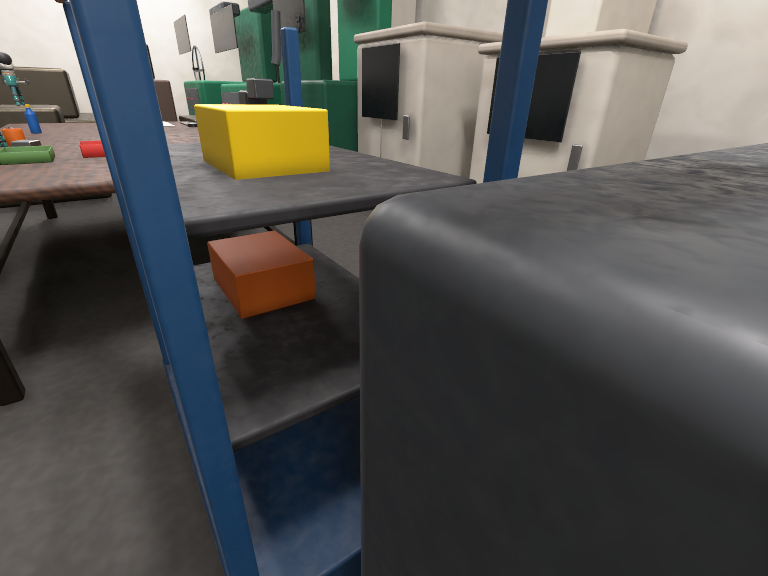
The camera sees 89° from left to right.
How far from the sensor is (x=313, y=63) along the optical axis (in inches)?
217.57

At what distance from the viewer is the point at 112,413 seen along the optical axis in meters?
1.541

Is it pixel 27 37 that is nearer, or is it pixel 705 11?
pixel 705 11

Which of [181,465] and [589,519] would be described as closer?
[589,519]

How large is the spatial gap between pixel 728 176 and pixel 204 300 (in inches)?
45.71

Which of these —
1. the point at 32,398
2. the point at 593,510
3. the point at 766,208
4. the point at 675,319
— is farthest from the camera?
the point at 32,398

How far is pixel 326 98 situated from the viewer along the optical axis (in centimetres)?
402.8

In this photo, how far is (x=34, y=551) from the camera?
1.078m

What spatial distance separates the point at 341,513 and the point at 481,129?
298.1 centimetres

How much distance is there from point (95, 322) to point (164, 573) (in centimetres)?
159.2

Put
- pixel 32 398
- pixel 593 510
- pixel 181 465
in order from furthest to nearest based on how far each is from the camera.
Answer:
pixel 32 398 → pixel 181 465 → pixel 593 510

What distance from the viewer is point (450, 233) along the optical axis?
11.11 inches

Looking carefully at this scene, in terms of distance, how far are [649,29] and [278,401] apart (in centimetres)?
432.7

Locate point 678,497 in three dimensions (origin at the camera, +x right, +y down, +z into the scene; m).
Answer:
(0.130, 0.093, 0.172)

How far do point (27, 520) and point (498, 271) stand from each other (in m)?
1.615

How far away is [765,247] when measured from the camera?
9.41 inches

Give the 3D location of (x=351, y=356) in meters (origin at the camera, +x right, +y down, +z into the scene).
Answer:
(-0.076, 0.160, 0.905)

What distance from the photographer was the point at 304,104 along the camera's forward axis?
438.6 centimetres

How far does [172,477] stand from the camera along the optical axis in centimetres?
129.3

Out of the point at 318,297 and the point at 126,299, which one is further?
the point at 126,299

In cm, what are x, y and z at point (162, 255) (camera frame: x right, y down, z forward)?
(-24.6, -3.6, 43.0)

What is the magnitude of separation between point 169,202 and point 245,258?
2.257 ft

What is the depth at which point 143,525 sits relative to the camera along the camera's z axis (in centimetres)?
114.9
